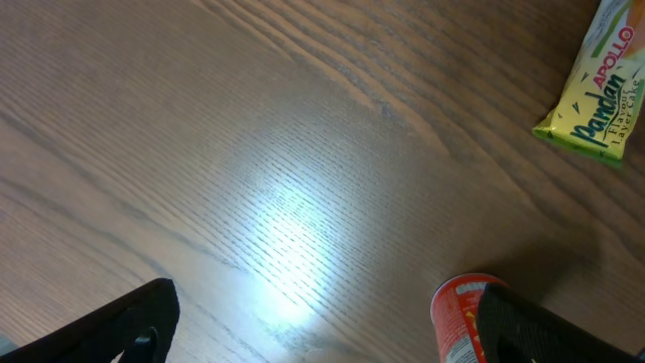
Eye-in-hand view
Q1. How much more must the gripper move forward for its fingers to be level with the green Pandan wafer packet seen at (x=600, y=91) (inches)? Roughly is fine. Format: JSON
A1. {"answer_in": 5}

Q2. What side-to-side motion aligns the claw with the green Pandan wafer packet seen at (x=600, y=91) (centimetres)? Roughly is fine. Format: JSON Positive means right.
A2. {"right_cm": 16}

